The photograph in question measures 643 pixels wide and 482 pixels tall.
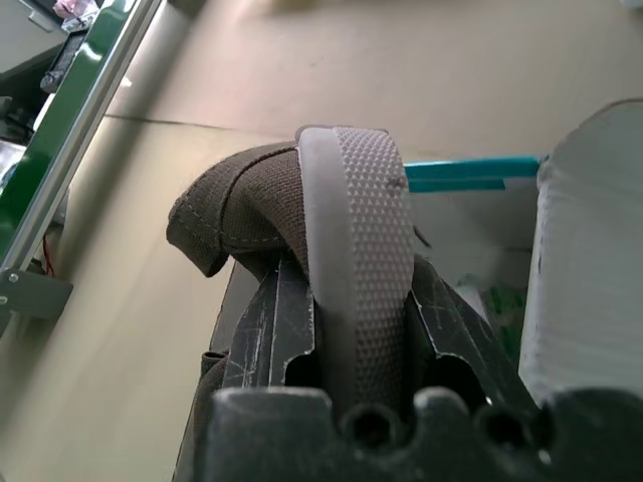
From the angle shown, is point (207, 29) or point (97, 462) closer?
point (97, 462)

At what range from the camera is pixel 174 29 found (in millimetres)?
511

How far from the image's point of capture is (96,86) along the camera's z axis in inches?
16.76

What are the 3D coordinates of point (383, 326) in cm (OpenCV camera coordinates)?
(1.1, 1.5, 6.8)

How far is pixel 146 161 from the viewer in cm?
42.8

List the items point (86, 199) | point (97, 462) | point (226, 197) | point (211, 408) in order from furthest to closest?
point (86, 199)
point (97, 462)
point (226, 197)
point (211, 408)

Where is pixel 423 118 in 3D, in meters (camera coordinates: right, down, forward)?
(0.070, -0.081, 0.263)

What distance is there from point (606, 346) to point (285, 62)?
342 mm

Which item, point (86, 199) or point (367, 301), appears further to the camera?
point (86, 199)

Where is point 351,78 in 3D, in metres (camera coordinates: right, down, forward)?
(0.027, -0.130, 0.318)

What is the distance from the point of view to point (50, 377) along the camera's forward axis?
360 millimetres

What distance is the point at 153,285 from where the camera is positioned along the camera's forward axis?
13.29 inches

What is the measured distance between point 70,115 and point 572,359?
47.7 centimetres

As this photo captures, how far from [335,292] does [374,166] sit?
2.5cm

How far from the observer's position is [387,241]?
70 mm

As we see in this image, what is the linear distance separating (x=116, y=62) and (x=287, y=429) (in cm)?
50.0

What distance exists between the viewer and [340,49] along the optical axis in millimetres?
340

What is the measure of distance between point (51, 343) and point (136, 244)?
0.13 m

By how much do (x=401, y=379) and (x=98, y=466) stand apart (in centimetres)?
31.0

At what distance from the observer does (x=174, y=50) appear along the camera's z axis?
0.49 m

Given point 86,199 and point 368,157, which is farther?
point 86,199

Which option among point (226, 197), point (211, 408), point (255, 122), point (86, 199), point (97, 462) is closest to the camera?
point (211, 408)

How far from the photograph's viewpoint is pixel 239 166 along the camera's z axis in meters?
0.09
